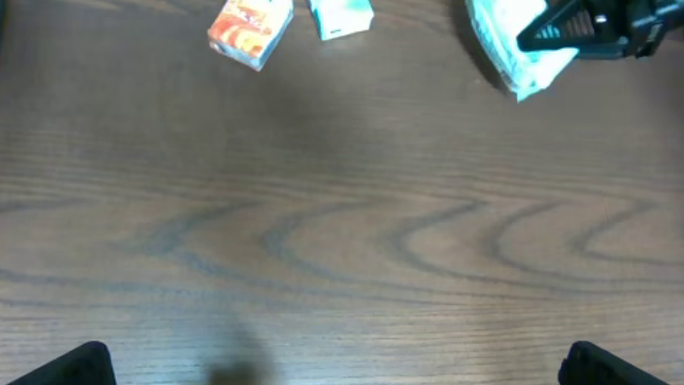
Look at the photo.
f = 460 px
### What's the length of the vector from the surface at <382, 93> to the surface at <23, 325>, in cm?
approx. 36.9 cm

### Depth to the surface at <382, 93>, please. Use cm.
approx. 46.1 cm

### Out of the surface at <261, 62> and the surface at <23, 325>, which one is the farther away?
the surface at <261, 62>

